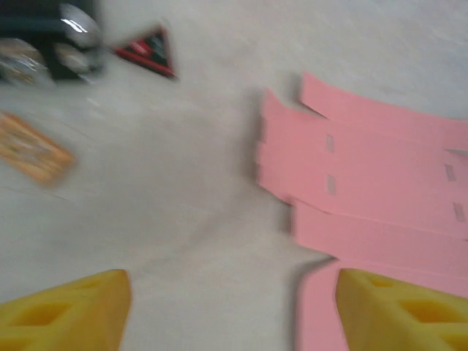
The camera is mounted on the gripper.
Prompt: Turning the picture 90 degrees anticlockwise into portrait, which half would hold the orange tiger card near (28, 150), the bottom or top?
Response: bottom

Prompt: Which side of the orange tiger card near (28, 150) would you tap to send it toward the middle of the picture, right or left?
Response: left

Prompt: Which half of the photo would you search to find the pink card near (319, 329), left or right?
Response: right

